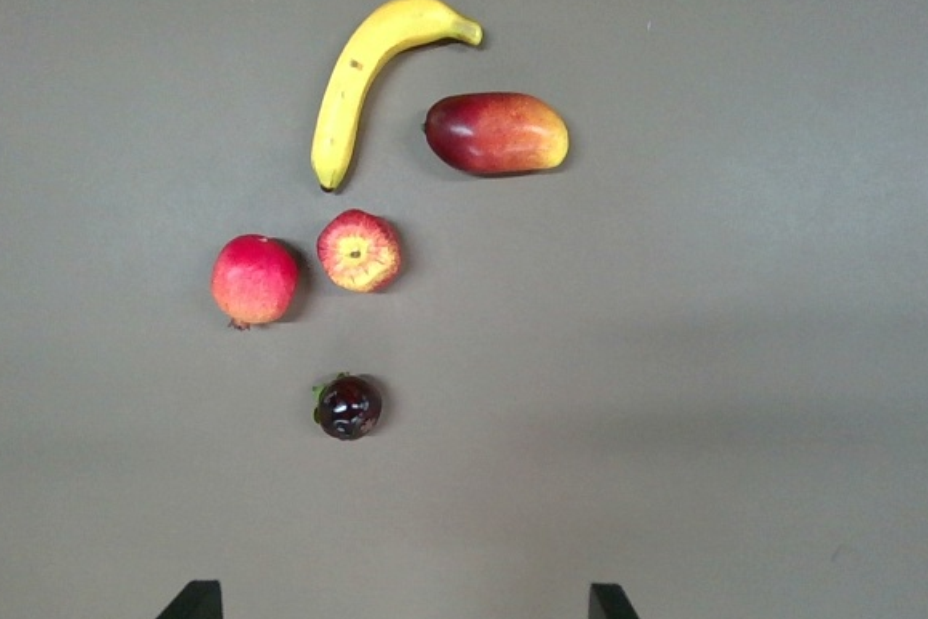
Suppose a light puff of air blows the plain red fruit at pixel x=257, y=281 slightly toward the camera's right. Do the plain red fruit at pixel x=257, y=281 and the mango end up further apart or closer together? Closer together
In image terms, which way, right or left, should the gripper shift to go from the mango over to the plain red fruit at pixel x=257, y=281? Left
